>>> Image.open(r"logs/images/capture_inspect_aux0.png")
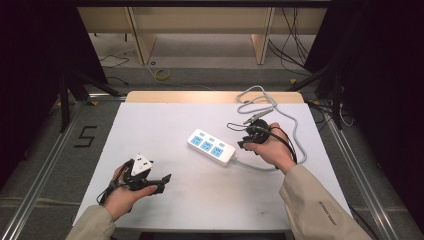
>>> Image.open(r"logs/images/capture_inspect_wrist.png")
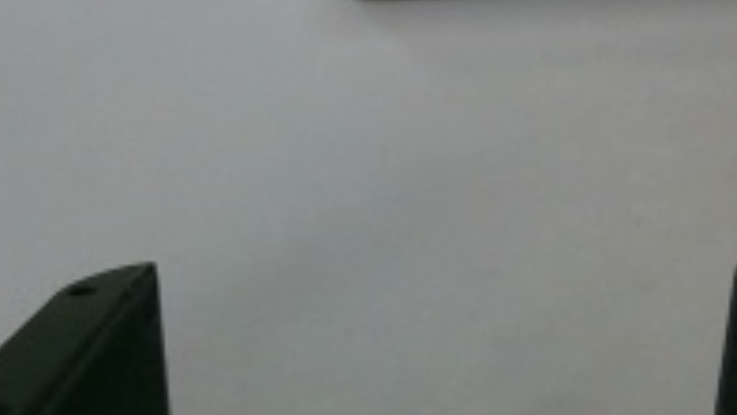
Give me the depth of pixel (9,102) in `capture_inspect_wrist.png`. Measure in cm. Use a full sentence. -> The distance from the camera to pixel (9,102) in `capture_inspect_wrist.png` is 21.9 centimetres.
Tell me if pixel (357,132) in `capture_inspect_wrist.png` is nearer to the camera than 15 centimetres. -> No.
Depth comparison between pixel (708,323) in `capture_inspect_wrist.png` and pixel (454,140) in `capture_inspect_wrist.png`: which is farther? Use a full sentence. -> When pixel (708,323) in `capture_inspect_wrist.png` and pixel (454,140) in `capture_inspect_wrist.png` are compared by camera distance, the farther is pixel (454,140) in `capture_inspect_wrist.png`.
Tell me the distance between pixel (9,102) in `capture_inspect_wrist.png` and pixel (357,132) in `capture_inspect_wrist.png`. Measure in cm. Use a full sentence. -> Between pixel (9,102) in `capture_inspect_wrist.png` and pixel (357,132) in `capture_inspect_wrist.png`, the distance is 9.4 centimetres.
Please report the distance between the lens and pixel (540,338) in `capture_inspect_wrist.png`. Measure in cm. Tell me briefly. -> Pixel (540,338) in `capture_inspect_wrist.png` lies at roughly 16.5 centimetres from the camera.
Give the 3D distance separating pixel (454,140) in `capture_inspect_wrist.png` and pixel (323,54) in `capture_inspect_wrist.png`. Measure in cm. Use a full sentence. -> The 3D distance between pixel (454,140) in `capture_inspect_wrist.png` and pixel (323,54) in `capture_inspect_wrist.png` comes to 4.7 centimetres.
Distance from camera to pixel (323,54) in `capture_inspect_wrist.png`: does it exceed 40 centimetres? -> No.
